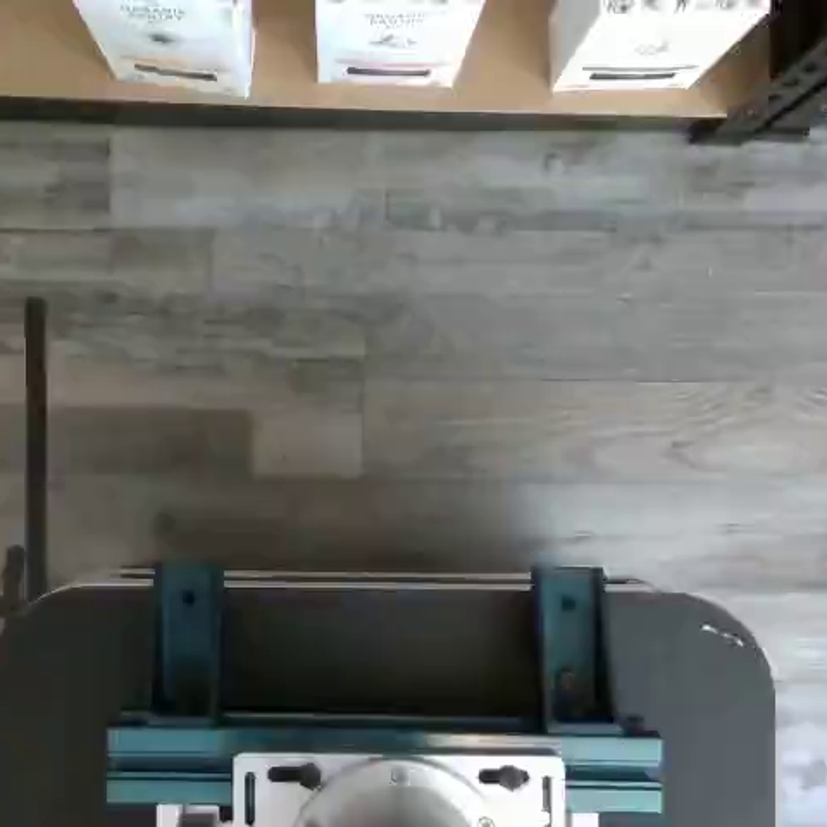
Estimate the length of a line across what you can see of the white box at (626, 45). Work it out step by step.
True size: about 14.4 cm
Endpoints: (550, 45), (733, 45)
Apparent size = 733 - 550 = 183 px
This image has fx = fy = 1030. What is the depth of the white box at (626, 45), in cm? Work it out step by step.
Distance from the camera = focal length * true size / apparent size = 1030 * 14.4 / 183 = 81.0 cm
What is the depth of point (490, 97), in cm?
92.1
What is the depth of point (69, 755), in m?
0.662
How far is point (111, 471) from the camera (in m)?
0.994
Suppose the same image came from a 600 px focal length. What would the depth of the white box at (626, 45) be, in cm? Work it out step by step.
Distance from the camera = focal length * true size / apparent size = 600 * 14.4 / 183 = 47.2 cm
